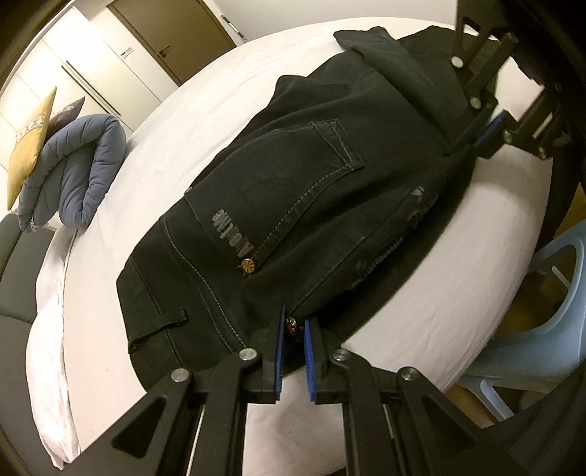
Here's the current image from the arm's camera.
* **d(the point at <268, 135>, the point at <295, 104>) (inches):** 2.8
* **Euclidean the point at <379, 386>–the point at <146, 92> (inches):** 110.4
* **the point at <146, 92> vs the point at <295, 104> closest:** point at <295, 104>
